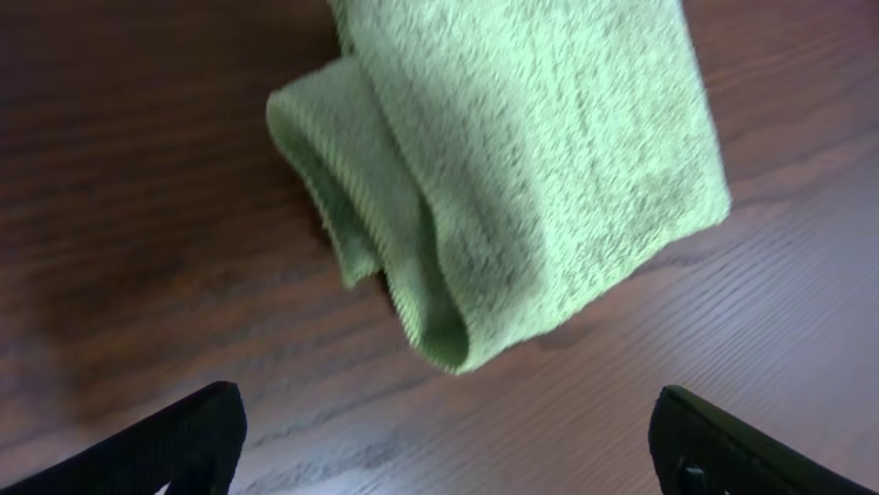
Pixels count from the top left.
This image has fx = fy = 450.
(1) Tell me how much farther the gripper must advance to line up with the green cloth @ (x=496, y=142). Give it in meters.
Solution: About 0.055 meters
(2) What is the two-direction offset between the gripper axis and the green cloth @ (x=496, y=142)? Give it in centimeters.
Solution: Right 1.6 centimeters, up 4.4 centimeters
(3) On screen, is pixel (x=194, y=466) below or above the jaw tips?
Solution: Below
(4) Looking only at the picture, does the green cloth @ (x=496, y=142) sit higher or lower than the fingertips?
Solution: Higher
